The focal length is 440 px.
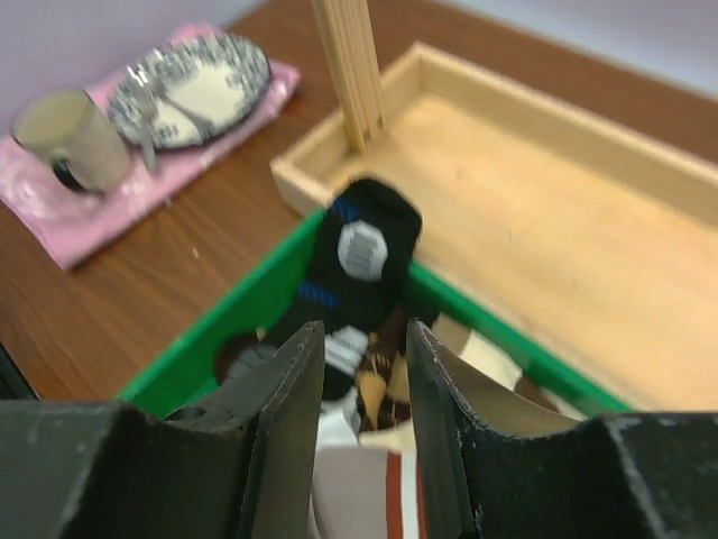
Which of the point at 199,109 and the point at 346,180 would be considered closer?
the point at 346,180

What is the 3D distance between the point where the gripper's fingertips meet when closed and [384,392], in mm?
195

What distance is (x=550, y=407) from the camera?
322 mm

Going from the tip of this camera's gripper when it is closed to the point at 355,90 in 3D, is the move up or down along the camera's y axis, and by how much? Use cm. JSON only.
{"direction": "up", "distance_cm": 19.8}

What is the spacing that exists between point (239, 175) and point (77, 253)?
0.19 meters

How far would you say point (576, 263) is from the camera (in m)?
0.40

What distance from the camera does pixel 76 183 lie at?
0.46 metres

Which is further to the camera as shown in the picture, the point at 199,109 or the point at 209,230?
the point at 199,109

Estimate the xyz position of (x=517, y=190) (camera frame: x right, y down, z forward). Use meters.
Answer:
(0.153, -0.088, 0.449)

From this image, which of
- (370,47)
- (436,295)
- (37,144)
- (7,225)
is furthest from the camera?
(7,225)

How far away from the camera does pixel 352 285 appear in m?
0.39

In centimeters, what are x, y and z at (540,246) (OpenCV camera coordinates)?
(16.2, -2.8, 41.5)

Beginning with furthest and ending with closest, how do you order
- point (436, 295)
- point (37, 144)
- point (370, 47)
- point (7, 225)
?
point (7, 225)
point (37, 144)
point (370, 47)
point (436, 295)

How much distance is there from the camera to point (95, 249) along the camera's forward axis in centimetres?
47.8

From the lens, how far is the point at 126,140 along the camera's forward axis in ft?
1.78

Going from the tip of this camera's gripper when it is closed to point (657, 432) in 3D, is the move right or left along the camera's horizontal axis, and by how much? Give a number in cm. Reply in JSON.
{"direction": "right", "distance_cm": 2.3}

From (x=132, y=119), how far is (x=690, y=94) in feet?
2.19

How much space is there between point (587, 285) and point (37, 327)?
0.54 metres

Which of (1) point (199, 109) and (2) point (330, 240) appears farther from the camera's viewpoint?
(1) point (199, 109)

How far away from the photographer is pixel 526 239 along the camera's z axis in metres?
0.42

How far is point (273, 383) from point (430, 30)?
2.100 feet

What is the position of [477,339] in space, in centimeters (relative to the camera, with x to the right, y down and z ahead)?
(8.3, 4.8, 33.5)

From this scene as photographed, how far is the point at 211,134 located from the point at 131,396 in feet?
1.08

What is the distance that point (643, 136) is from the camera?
1.530ft

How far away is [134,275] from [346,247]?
0.25 meters

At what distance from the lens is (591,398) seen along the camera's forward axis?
293 millimetres

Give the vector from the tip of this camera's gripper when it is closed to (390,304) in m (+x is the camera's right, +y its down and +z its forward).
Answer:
(0.021, 0.006, 0.227)
